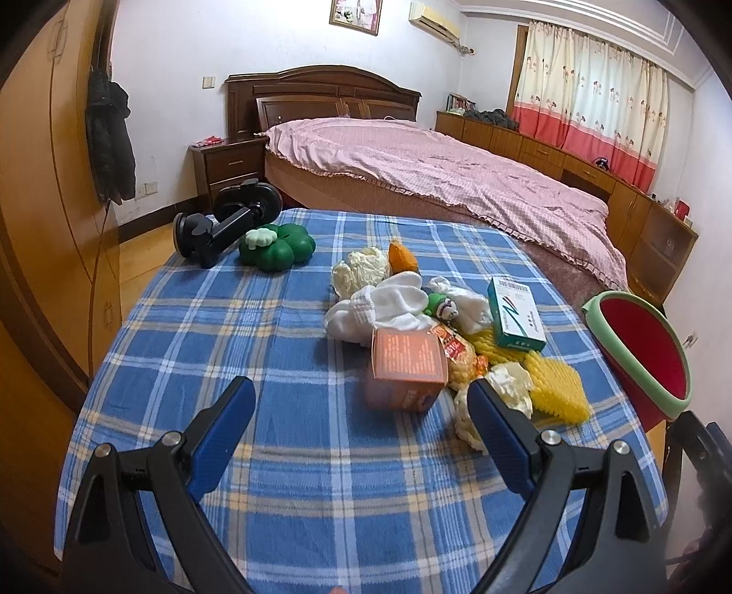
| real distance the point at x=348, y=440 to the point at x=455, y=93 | 412.9 cm |
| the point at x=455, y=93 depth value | 284.6 cm |
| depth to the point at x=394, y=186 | 99.4 cm |
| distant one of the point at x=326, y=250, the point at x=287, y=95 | the point at x=287, y=95 |
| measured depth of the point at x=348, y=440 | 17.6 cm |
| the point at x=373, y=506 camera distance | 14.1 cm |
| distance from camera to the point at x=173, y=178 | 144.1 cm |
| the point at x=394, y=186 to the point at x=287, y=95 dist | 144.3 cm |
